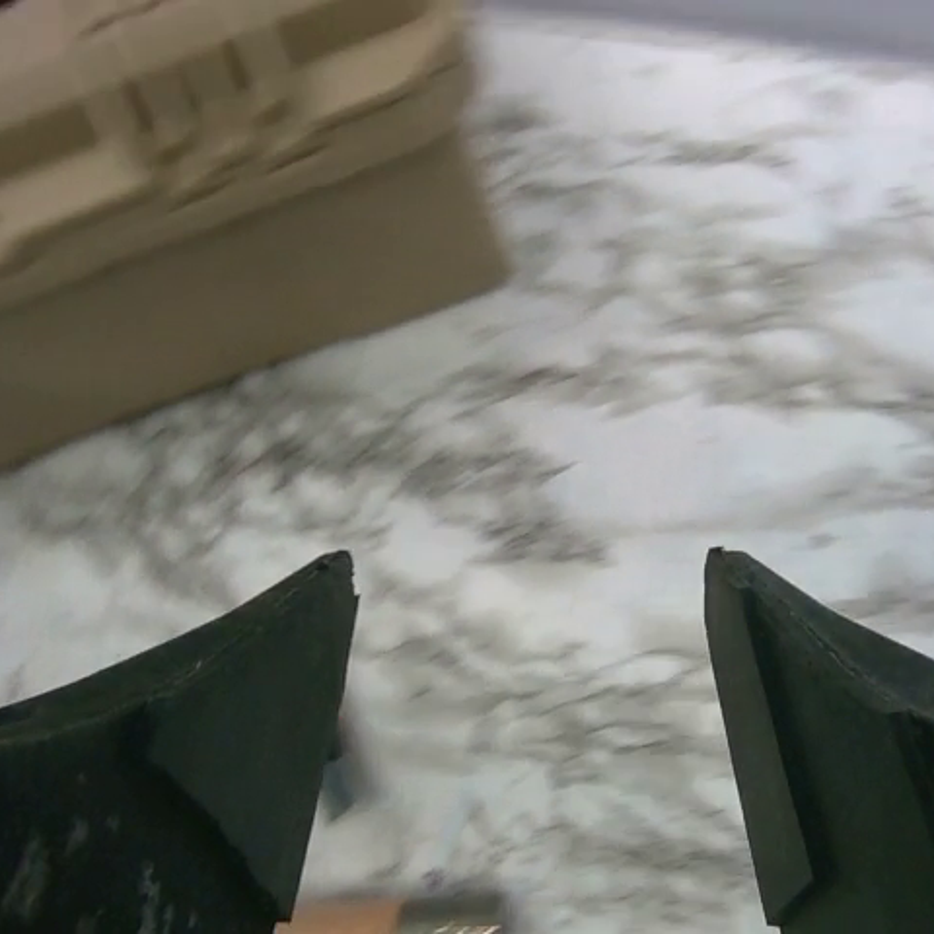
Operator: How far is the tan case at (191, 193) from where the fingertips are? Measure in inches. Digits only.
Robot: 8.7
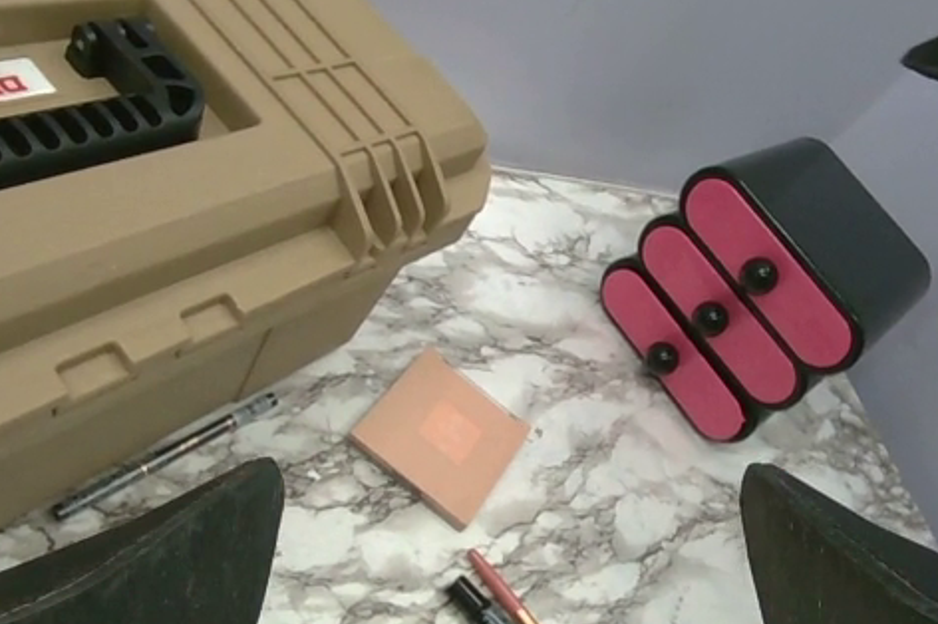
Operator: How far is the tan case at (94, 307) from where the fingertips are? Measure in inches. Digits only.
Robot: 7.9
